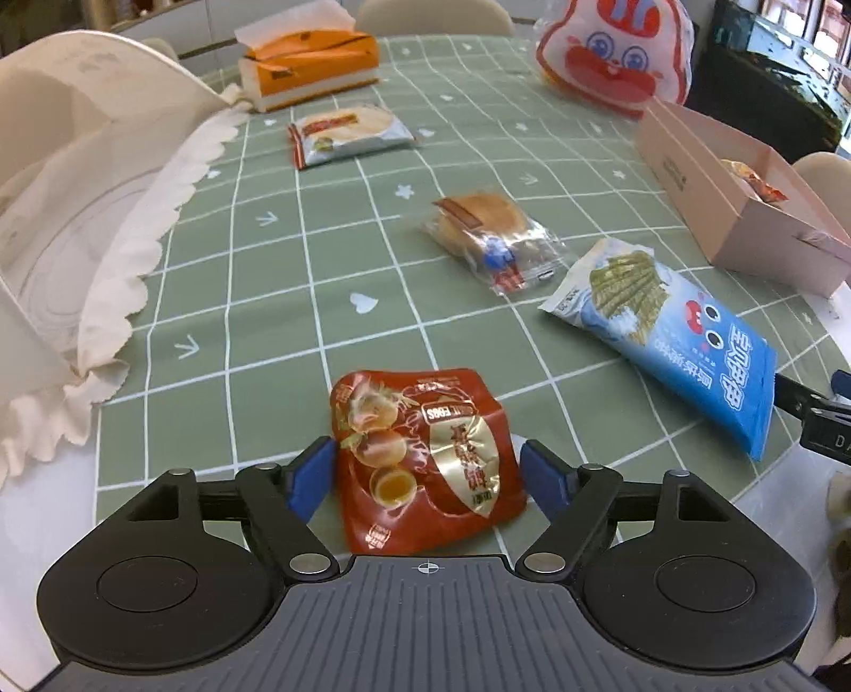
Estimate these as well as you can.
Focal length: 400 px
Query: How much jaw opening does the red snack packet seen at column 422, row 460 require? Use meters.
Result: approx. 0.060 meters
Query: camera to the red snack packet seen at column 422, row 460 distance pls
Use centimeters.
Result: approx. 12.5 centimeters
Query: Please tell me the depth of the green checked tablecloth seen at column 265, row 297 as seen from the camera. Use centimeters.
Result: approx. 21.1 centimeters
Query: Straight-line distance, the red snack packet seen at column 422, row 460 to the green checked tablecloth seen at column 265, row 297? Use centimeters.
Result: approx. 14.0 centimeters
